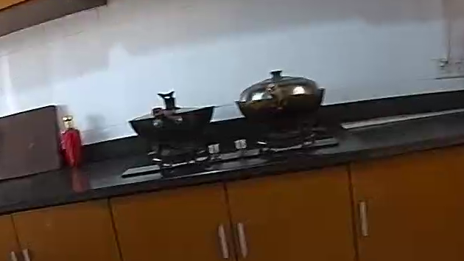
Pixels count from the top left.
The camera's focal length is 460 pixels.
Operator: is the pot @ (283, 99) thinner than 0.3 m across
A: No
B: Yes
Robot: B
